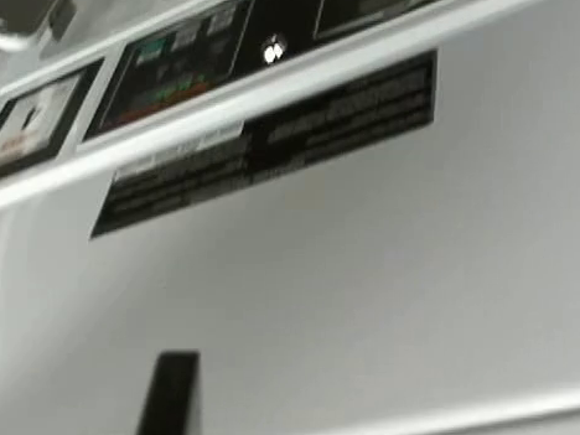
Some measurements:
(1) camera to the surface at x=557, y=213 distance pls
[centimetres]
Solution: 36.6 centimetres.
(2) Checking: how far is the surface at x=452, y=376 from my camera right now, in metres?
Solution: 0.337 metres.
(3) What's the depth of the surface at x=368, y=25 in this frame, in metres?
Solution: 0.547 metres.
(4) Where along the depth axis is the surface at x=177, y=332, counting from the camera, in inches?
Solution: 17.5 inches.
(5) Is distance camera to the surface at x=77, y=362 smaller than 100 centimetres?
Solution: Yes.
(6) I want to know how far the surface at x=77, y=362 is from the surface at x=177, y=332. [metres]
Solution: 0.067 metres.
